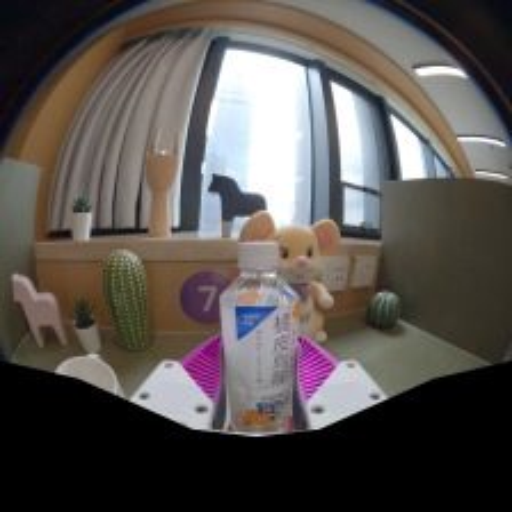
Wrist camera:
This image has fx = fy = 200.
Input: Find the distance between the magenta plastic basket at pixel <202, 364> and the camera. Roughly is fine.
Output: 100 millimetres
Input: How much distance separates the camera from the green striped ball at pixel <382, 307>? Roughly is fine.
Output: 403 millimetres
